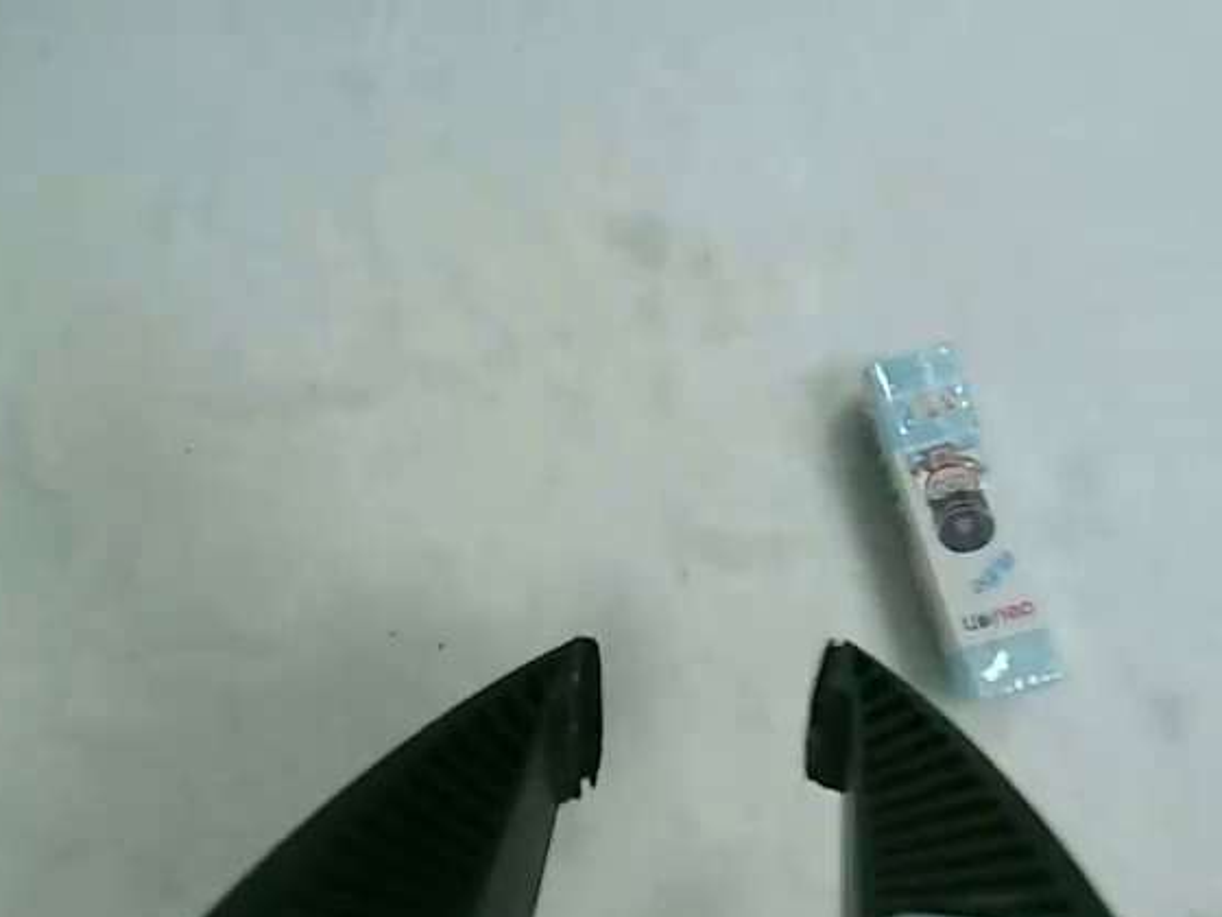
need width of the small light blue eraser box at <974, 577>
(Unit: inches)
0.6 inches

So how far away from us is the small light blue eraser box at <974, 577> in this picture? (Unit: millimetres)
162 millimetres

